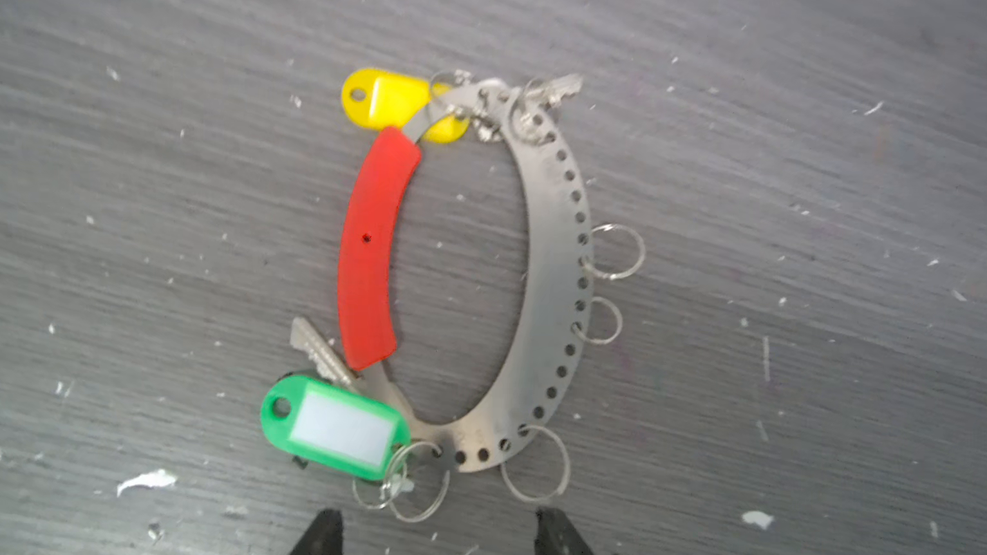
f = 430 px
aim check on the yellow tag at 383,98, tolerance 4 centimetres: no
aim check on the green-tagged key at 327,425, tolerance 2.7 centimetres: no
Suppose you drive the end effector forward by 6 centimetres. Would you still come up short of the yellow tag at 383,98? yes
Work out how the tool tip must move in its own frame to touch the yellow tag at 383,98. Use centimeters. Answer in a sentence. In the end effector's own frame, reaching the yellow tag at 383,98 takes a move of 2.0 centimetres to the left, 7.3 centimetres up and 11.3 centimetres forward.
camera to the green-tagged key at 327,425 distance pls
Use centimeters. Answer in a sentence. In this image, the depth of the green-tagged key at 327,425 is roughly 14.1 centimetres.
